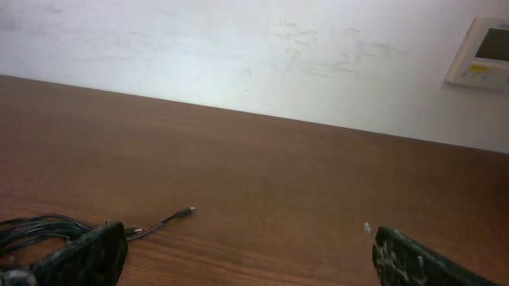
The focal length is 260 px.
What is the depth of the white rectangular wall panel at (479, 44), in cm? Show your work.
True size ≈ 13.6 cm
Endpoints: (477, 86), (481, 17)
Size in the image = √((481 − 477)² + (86 − 17)²) = 69 px
Distance = focal length × true size ÷ size in the image = 260 × 13.6 ÷ 69 = 51.2 cm
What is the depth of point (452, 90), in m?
0.553
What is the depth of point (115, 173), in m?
0.379
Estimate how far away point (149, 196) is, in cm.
34.6
